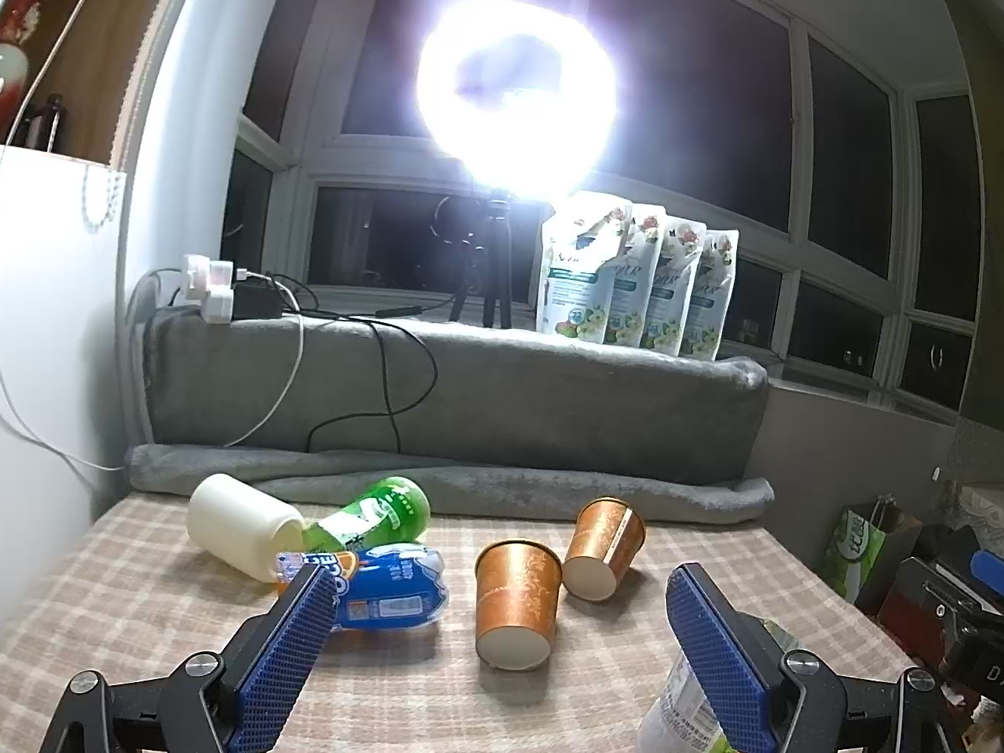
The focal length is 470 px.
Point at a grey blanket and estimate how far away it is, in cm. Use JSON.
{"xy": [451, 393], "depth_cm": 52.1}
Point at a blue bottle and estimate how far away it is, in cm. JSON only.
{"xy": [383, 593], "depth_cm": 30.2}
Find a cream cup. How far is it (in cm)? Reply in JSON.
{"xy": [244, 529], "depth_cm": 32.7}
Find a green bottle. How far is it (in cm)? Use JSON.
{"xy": [372, 517], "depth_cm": 38.5}
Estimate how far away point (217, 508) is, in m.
0.33
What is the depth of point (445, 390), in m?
0.52
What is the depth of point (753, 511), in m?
0.55
